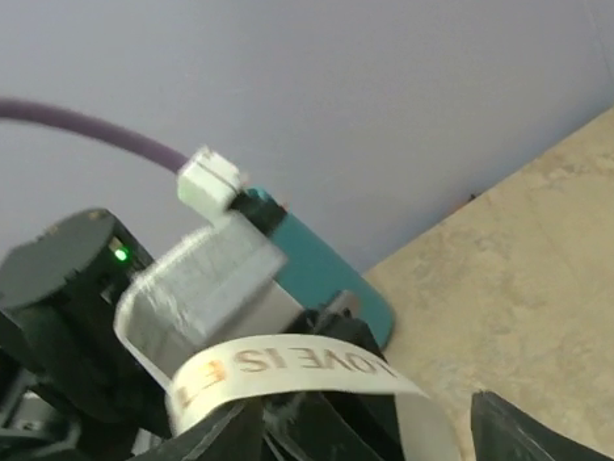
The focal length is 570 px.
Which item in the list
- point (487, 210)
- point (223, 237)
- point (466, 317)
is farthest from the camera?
point (487, 210)

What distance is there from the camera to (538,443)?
0.299 feet

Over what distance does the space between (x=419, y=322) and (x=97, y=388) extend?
0.415m

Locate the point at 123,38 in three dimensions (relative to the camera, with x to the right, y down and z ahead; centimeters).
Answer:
(-17.5, -18.6, 58.8)

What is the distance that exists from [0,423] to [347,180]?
0.481 m

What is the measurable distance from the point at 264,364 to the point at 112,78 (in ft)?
1.715

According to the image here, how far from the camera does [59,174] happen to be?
65.0 cm

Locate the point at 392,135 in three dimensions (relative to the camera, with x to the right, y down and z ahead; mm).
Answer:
(103, -111, 671)

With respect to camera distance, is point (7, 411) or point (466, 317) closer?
point (7, 411)

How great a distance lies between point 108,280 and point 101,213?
3.4cm

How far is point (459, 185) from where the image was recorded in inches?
28.20

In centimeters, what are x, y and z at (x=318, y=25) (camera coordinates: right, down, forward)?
(1.4, -21.0, 60.0)

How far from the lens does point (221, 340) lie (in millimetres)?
170

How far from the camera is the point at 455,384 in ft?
1.720

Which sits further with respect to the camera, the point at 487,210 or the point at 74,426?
the point at 487,210

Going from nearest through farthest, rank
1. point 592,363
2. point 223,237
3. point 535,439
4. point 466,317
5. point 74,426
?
point 535,439
point 223,237
point 74,426
point 592,363
point 466,317

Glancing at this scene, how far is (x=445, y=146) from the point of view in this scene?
68.5 centimetres

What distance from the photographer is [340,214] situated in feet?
2.355

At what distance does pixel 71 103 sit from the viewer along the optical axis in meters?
0.615

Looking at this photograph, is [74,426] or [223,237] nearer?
[223,237]

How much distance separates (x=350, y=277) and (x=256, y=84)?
228mm

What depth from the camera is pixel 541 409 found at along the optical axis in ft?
1.479

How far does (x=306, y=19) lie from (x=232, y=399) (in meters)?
0.529
